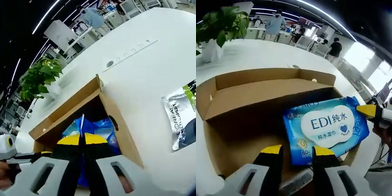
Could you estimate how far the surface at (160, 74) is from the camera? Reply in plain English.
21.2 cm from the camera.

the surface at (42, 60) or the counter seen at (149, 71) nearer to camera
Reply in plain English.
That's the counter seen at (149, 71).

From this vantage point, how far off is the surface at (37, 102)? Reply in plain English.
Around 105.0 cm.

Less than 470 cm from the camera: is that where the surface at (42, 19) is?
Yes

